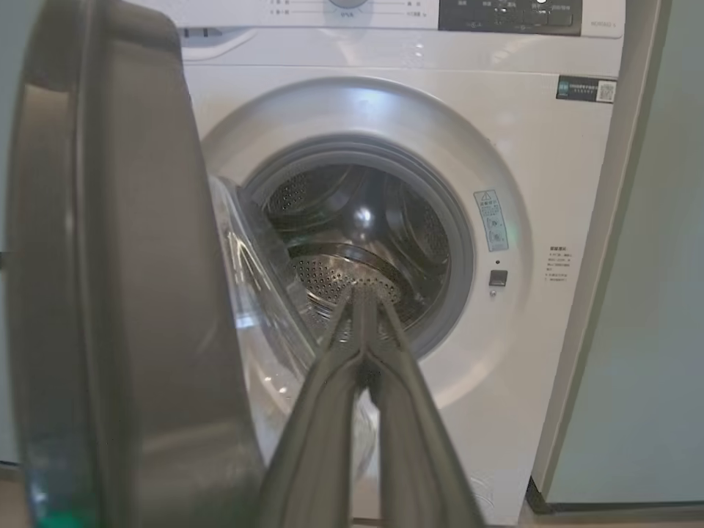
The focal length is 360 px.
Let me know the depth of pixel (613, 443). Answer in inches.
roughly 20.5 in

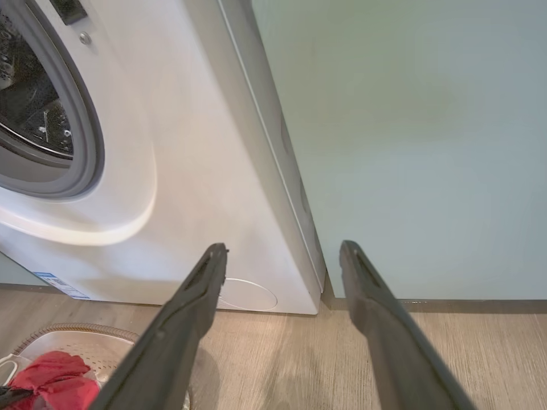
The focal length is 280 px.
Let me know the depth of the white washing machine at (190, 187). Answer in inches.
roughly 11.2 in

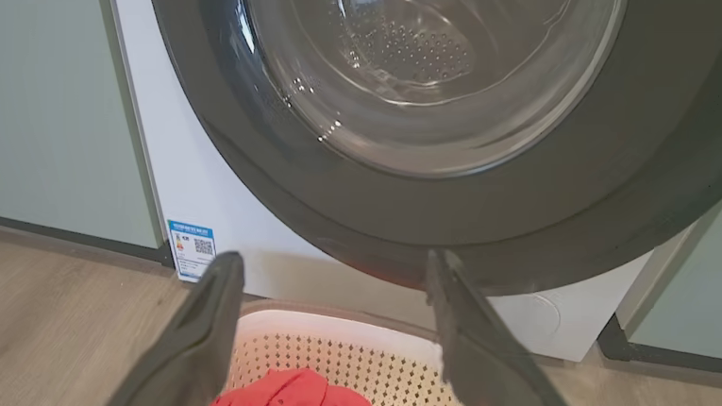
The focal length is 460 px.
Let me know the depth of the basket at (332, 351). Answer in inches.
roughly 21.3 in

